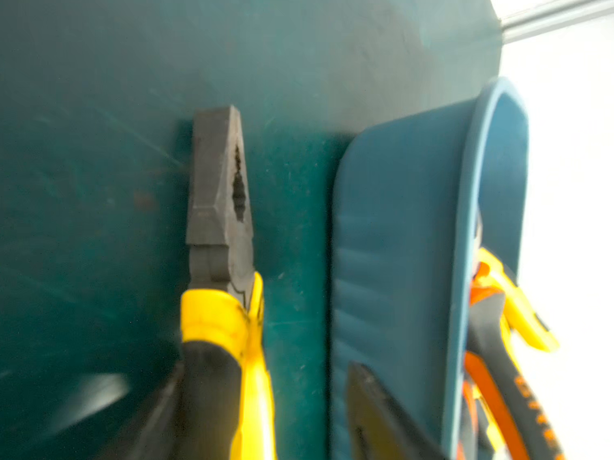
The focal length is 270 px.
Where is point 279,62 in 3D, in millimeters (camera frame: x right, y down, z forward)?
(-12, -66, 113)

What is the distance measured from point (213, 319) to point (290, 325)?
0.234ft

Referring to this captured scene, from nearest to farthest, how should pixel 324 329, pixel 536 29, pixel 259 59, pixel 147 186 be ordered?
pixel 147 186
pixel 259 59
pixel 324 329
pixel 536 29

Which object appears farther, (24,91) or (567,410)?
(567,410)

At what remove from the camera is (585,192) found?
43.8 cm

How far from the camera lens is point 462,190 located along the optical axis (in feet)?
0.338

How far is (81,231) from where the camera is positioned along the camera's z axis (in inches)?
2.57

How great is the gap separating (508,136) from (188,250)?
0.207 m

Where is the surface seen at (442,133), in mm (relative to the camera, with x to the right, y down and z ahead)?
(52, -36, 115)

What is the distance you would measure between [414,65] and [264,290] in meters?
0.196

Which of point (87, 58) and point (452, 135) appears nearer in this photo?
point (87, 58)

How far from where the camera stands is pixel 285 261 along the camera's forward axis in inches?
5.01

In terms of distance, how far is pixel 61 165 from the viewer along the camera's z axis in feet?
0.200

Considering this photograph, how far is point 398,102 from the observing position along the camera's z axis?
0.200m

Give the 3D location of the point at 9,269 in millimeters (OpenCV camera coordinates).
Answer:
(-70, 9, 55)

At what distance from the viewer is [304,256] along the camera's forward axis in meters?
0.138

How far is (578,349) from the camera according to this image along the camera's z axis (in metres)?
0.451

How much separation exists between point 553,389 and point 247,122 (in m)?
0.600

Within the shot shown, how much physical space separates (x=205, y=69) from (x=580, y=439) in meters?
0.656

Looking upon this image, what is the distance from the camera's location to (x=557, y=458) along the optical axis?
0.318 feet

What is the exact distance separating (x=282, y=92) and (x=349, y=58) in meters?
0.058

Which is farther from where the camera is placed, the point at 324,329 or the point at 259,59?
the point at 324,329

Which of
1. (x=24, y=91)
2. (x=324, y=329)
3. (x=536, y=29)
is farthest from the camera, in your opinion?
(x=536, y=29)
